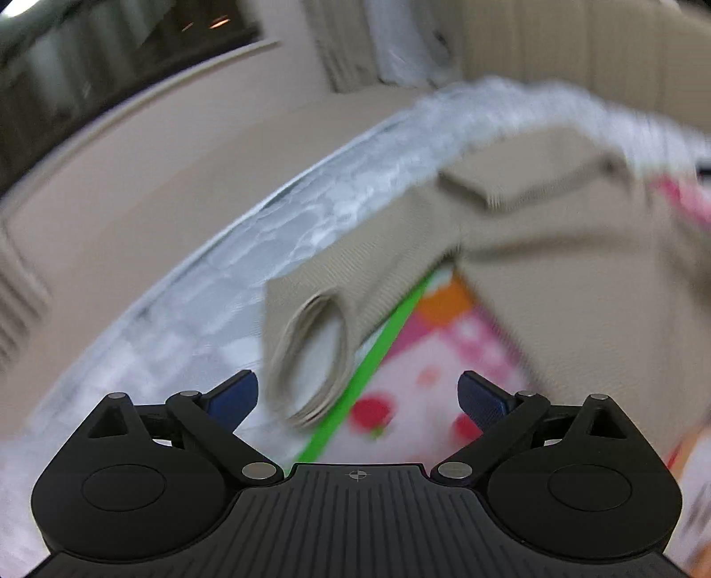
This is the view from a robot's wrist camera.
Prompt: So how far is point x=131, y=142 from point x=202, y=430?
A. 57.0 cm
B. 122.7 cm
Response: B

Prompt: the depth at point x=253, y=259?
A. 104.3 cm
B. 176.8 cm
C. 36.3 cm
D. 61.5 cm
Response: C

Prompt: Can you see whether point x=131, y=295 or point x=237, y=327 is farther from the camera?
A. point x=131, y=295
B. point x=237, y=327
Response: A

